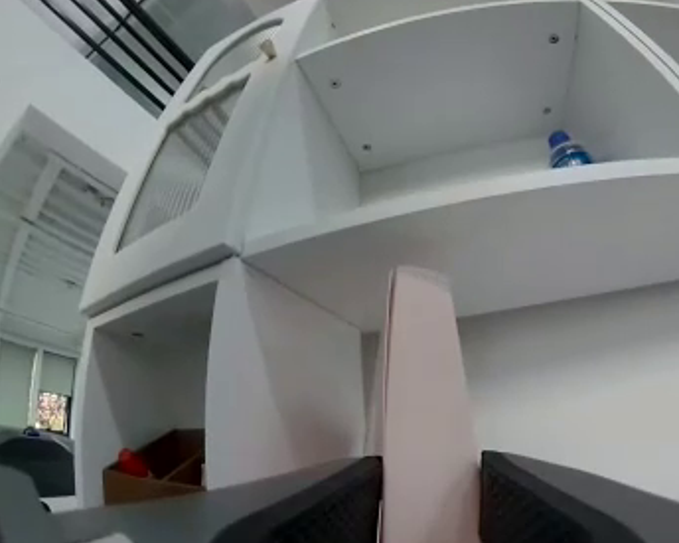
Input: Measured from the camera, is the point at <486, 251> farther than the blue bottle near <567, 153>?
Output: No.
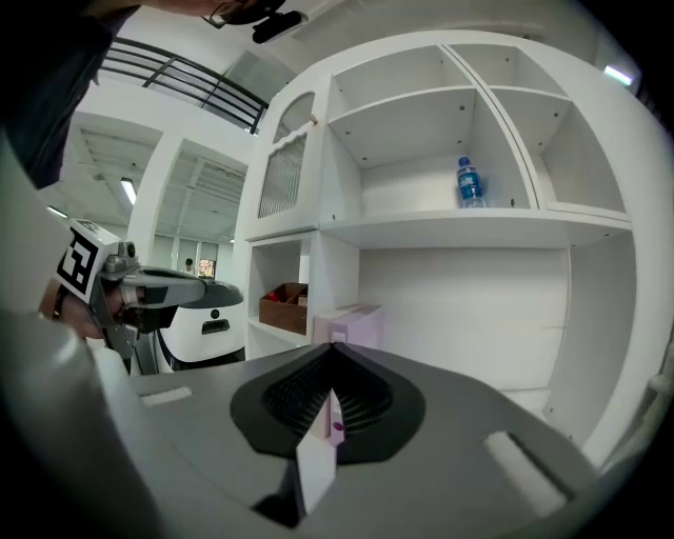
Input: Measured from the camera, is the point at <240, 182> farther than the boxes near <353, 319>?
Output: Yes.
